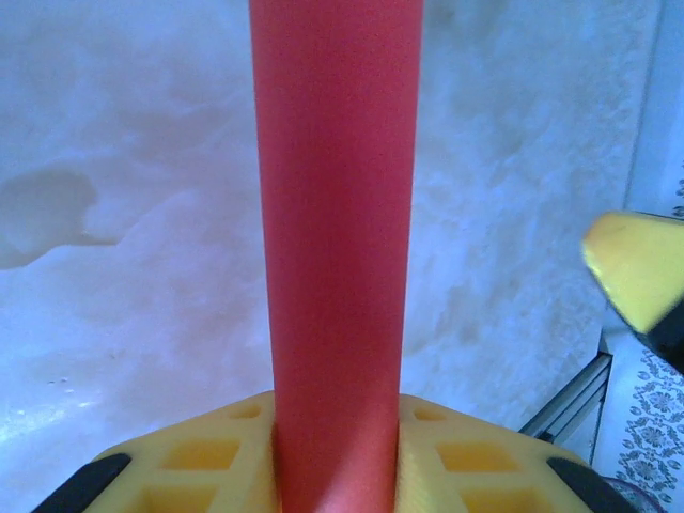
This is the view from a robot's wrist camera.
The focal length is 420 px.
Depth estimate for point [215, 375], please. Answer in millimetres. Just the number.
178
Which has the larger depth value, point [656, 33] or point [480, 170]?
point [656, 33]
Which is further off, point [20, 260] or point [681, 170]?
point [681, 170]
